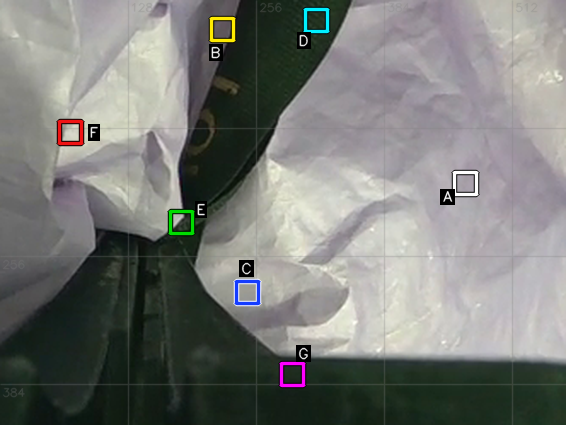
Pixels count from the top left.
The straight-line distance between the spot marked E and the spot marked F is 2.7 centimeters.
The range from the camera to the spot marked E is 14.2 centimeters.
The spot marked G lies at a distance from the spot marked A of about 20.0 centimeters.
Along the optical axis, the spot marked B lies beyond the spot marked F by 2.2 centimeters.
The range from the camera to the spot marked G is 3.5 centimeters.
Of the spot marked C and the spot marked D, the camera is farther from the spot marked C.
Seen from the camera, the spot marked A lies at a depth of 22.7 centimeters.
